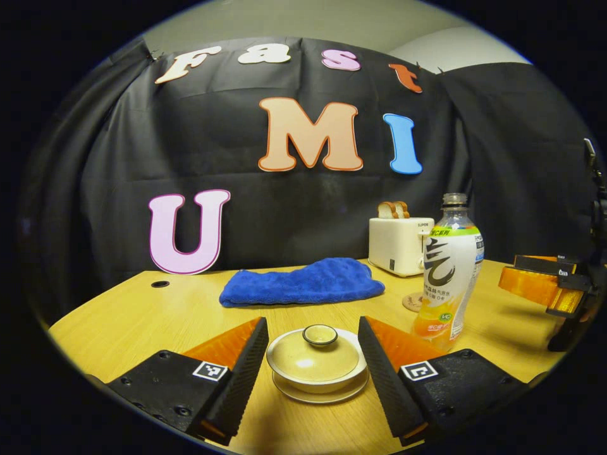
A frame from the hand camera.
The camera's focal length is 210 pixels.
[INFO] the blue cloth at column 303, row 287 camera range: 0.377 m.
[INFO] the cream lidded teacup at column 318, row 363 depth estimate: 0.109 m.
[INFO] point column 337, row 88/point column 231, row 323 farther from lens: Point column 337, row 88.
